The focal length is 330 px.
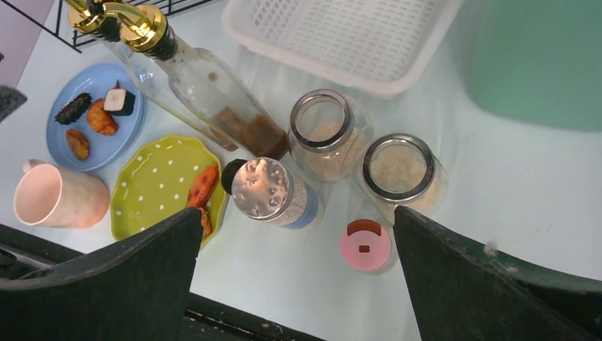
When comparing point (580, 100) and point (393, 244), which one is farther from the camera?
point (393, 244)

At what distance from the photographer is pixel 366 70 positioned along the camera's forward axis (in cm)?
45.7

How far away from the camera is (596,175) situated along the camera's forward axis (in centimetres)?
35.6

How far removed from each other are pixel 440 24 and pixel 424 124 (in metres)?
0.124

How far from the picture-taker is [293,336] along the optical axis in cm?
40.2

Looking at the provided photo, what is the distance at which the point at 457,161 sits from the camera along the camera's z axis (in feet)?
1.307

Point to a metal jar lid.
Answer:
(260,189)

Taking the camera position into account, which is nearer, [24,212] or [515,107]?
[515,107]

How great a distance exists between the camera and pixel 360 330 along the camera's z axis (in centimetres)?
38.1

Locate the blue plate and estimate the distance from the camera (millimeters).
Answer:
(124, 142), 524 millimeters

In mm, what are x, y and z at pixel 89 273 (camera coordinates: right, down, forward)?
(-47, 23, 71)

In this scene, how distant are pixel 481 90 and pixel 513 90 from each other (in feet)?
0.146

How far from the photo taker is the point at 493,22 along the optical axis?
285 mm

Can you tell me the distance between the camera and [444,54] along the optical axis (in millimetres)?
437

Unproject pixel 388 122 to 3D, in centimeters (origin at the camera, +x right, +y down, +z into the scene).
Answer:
(11.5, -6.2, 43.4)

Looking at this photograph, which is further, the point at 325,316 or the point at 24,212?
the point at 24,212

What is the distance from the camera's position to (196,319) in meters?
0.443

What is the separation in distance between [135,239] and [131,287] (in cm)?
1.7

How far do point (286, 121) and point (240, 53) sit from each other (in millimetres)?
149
